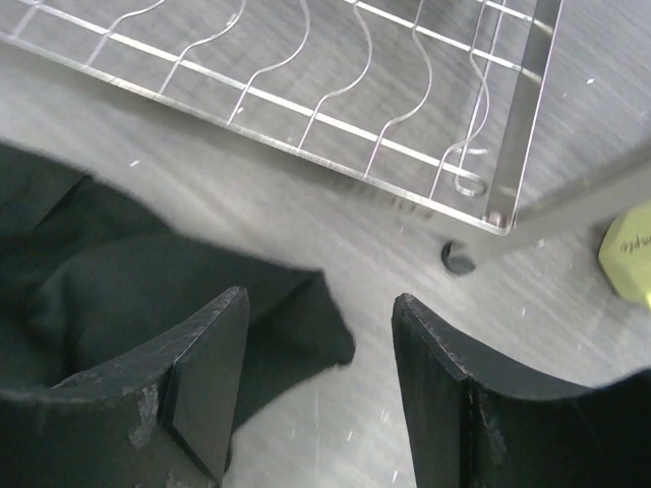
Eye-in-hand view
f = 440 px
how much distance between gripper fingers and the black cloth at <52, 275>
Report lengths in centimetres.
Approx. 12.0 cm.
